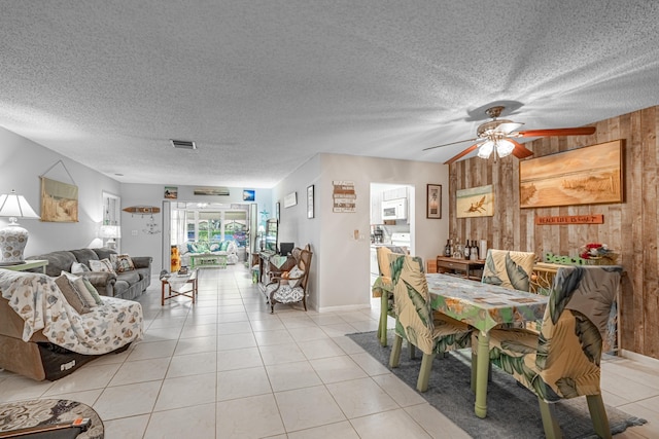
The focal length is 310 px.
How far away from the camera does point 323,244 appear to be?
462 cm

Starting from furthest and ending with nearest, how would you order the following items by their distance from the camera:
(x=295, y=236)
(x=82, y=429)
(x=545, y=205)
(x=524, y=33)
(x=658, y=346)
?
(x=295, y=236) → (x=545, y=205) → (x=658, y=346) → (x=524, y=33) → (x=82, y=429)

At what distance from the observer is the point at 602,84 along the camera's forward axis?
2416 mm

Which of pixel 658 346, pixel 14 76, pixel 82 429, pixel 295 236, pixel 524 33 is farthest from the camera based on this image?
pixel 295 236

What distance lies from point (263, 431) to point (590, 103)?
3784mm

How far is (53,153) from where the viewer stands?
452 centimetres

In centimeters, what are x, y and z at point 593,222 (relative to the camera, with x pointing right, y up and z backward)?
(286, -3, -331)

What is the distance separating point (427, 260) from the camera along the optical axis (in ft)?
17.1

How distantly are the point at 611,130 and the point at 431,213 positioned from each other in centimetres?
253

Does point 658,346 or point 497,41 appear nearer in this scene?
point 497,41

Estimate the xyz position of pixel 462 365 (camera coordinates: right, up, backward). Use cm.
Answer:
(124, -136, -284)

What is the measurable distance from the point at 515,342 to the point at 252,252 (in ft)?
24.9

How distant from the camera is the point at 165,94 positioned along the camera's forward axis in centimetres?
263

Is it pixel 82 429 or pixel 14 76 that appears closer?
pixel 82 429

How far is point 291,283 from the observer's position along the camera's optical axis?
15.4 feet

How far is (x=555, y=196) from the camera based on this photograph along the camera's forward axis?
3658mm

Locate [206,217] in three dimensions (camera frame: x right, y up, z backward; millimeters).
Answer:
(-4759, 80, -11805)

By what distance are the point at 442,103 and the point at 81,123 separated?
12.5 ft

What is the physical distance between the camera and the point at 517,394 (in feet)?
7.66

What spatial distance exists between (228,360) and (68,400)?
117cm

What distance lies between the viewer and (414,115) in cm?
308

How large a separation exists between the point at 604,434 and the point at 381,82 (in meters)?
2.72

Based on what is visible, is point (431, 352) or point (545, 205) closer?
point (431, 352)
